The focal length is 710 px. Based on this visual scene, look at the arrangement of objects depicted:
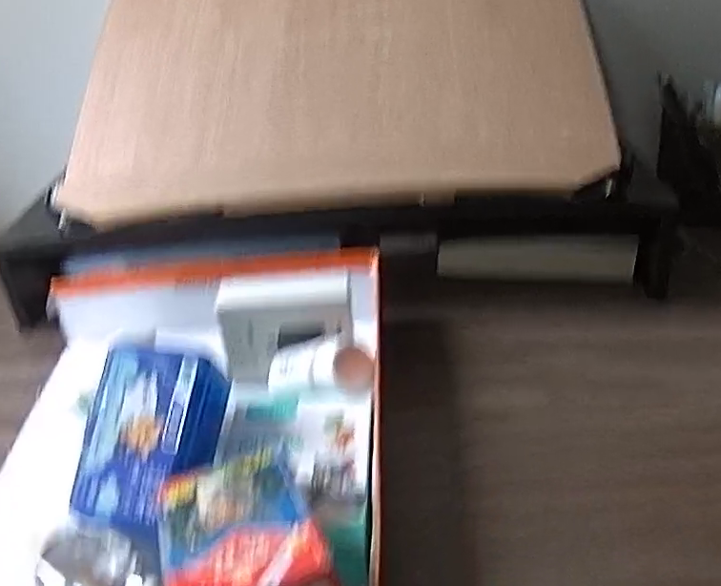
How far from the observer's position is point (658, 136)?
643 mm

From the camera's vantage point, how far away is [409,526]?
0.33m

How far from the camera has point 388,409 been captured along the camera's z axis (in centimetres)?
40.5

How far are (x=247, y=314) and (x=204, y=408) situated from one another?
92 millimetres

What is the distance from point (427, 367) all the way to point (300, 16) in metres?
0.31

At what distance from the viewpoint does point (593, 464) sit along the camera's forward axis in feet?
1.16

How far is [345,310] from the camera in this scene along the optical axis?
403mm

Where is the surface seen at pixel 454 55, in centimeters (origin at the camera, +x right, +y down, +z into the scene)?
(6.9, -18.1, 51.4)

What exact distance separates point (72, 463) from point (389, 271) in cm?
27.2

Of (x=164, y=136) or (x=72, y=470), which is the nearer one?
(x=72, y=470)

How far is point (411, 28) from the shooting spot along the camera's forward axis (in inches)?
20.86

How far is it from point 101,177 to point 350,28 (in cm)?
21.9

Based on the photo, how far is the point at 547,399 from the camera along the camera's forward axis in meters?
0.40

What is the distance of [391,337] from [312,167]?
12.4 cm

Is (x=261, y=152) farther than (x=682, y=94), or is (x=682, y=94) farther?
(x=682, y=94)

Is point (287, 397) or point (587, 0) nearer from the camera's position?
point (287, 397)

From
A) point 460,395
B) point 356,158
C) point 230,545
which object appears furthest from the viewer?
point 356,158

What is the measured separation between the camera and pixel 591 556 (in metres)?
0.30

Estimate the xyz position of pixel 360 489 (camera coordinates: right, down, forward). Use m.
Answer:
(0.000, 0.086, 0.307)

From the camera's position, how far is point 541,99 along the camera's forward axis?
49.1 centimetres

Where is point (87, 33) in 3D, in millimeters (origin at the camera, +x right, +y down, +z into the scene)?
(-257, -263, 625)

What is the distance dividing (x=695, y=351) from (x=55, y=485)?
0.41 metres

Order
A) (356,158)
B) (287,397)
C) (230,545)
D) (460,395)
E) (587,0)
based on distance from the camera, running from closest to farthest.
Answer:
(230,545), (287,397), (460,395), (356,158), (587,0)
